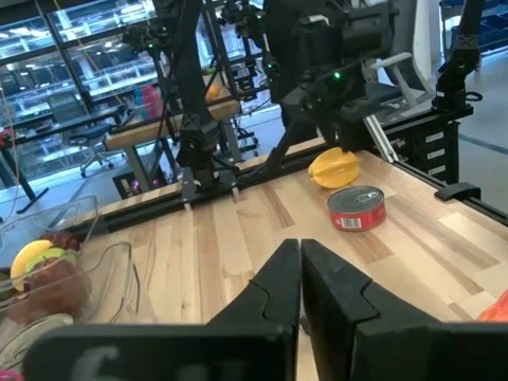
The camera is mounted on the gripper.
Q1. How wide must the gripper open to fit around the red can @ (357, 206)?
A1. roughly 3.1 inches

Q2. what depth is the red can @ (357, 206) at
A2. The red can @ (357, 206) sits about 19.6 inches away.

